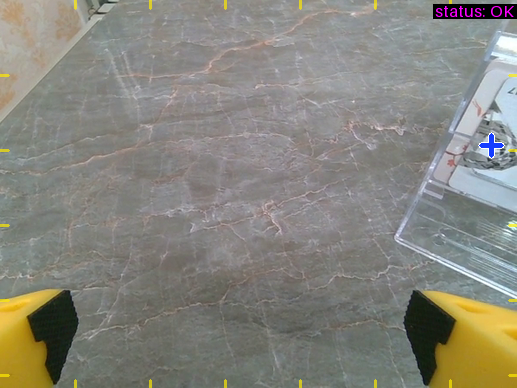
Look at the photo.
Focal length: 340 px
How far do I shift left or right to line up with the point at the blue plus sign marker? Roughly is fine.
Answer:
Estimate: 111 mm to the right.
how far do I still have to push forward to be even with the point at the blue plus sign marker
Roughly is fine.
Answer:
About 74 mm along the axis.
